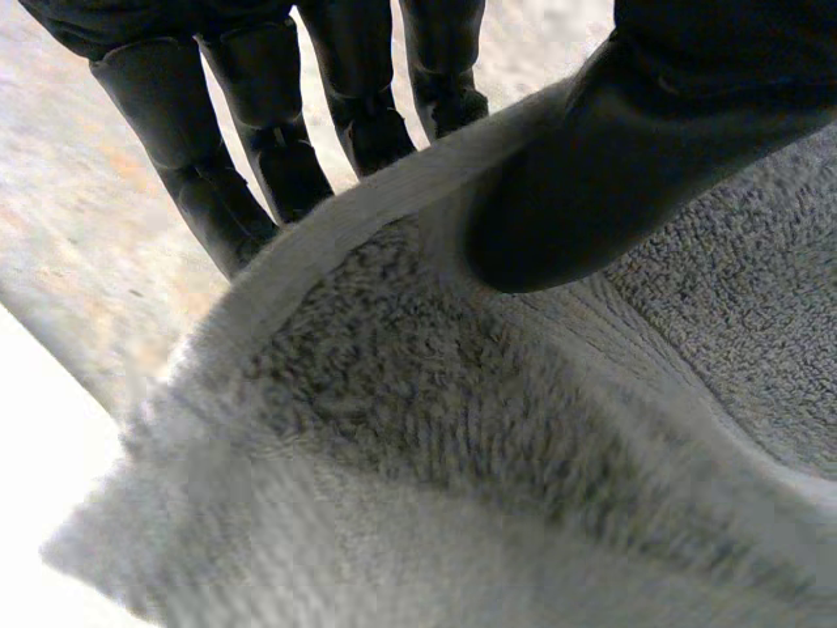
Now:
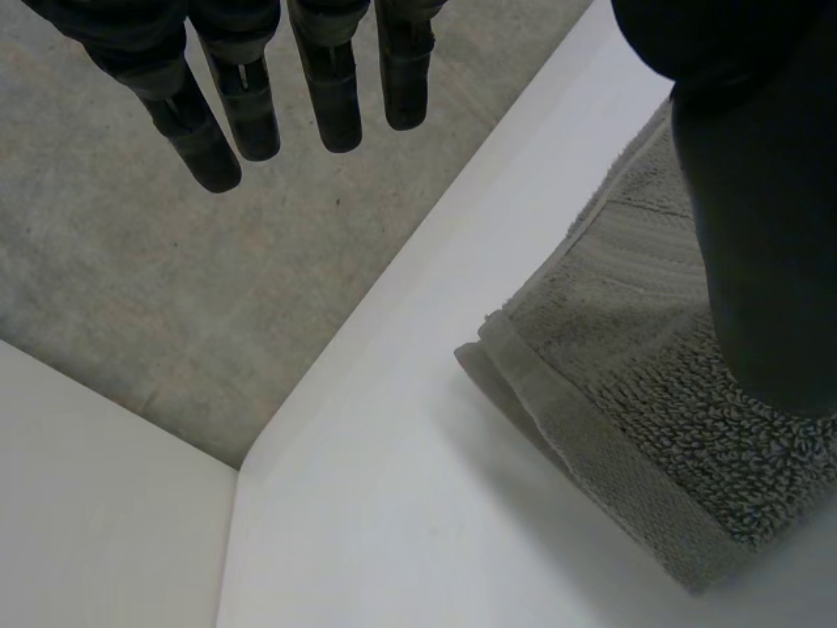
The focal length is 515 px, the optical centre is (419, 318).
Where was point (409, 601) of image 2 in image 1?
out of view
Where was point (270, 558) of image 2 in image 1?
out of view
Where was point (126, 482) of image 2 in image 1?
out of view
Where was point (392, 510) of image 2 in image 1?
out of view
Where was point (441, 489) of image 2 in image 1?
out of view
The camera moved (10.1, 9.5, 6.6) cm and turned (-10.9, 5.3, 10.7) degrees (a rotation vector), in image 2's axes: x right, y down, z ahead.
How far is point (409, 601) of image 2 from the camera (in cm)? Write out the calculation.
In image 1: out of view, so can't triangulate
Depth by eye ≈ 22.3 cm
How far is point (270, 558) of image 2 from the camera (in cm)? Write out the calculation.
In image 1: out of view, so can't triangulate
Depth by eye ≈ 39.1 cm
